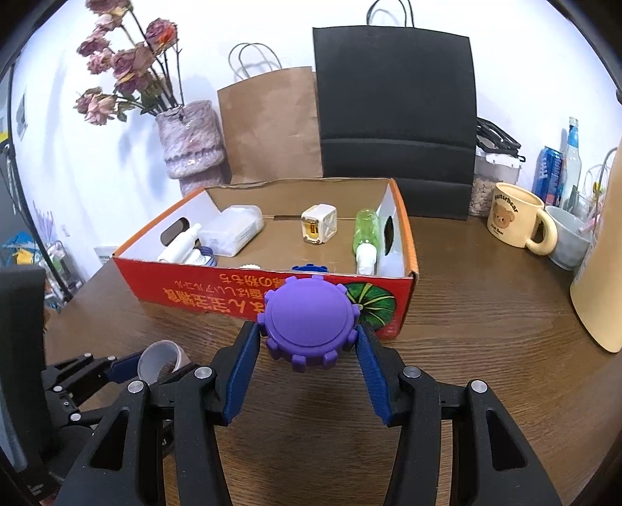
What's nearer the camera in this picture, pixel (136, 98) or pixel (312, 422)? pixel (312, 422)
What's nearer the camera in this picture, pixel (416, 113) or pixel (283, 407)? pixel (283, 407)
What's nearer the camera in this picture, pixel (297, 97) or pixel (427, 270)? pixel (427, 270)
